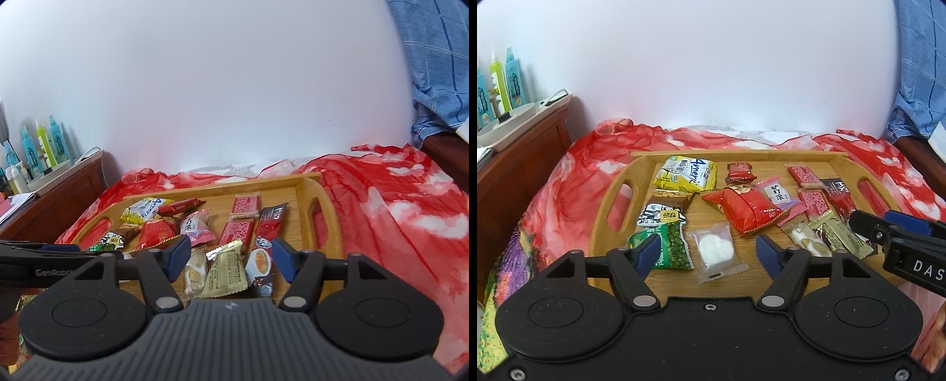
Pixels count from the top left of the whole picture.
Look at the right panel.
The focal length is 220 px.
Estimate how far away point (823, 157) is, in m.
0.34
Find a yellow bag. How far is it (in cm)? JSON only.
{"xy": [687, 176], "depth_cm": 28.7}
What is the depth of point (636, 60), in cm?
45.8
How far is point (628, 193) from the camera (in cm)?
30.0
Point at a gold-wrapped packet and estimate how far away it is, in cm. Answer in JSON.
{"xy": [842, 239], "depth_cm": 19.3}
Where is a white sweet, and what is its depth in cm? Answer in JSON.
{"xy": [716, 250], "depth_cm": 19.4}
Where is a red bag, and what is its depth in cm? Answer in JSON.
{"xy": [747, 211], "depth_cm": 21.0}
